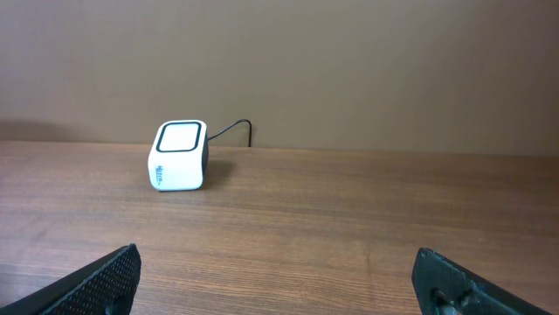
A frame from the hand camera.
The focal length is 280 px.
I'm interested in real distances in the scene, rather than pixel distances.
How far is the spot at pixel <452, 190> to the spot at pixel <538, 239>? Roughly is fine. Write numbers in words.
Thirteen centimetres.
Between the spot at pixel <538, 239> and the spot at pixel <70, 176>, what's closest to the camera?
The spot at pixel <538, 239>.
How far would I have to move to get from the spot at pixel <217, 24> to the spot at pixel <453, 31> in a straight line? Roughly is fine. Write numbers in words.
Forty-three centimetres.
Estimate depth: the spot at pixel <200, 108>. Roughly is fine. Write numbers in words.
Sixty-two centimetres.
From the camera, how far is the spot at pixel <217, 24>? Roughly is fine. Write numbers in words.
Fifty-four centimetres.
